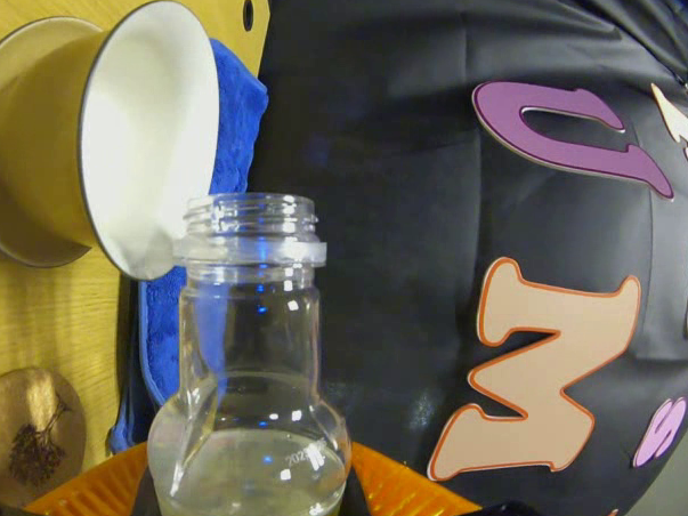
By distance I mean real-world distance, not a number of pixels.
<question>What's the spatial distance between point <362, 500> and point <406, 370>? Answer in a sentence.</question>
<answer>Between point <362, 500> and point <406, 370>, the distance is 366 mm.</answer>
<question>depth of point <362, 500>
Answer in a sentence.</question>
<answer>Along the camera's viewing axis, point <362, 500> is 80 mm out.</answer>
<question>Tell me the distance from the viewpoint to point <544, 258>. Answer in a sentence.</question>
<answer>Relative to the camera, point <544, 258> sits at a depth of 446 mm.</answer>
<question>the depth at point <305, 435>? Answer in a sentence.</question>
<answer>The camera sees point <305, 435> at a depth of 84 mm.</answer>
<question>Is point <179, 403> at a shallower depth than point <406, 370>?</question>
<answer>yes</answer>
